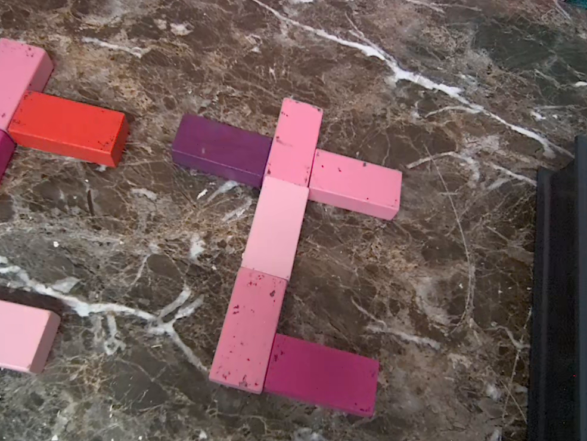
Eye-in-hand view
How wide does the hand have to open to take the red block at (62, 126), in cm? 3.2 cm.
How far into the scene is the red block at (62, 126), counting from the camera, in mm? 242 mm.
